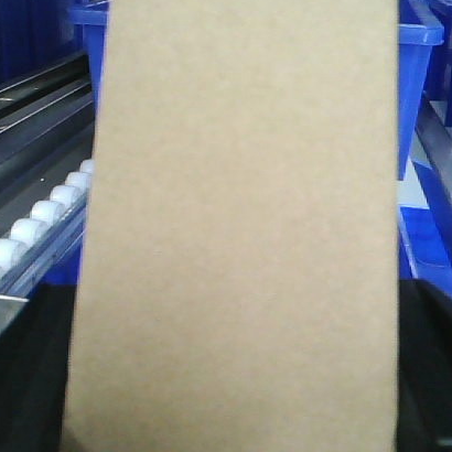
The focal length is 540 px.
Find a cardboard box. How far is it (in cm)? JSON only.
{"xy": [240, 143], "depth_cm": 8.2}
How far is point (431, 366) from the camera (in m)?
0.086
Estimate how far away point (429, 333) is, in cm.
9.3
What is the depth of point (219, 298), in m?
0.082
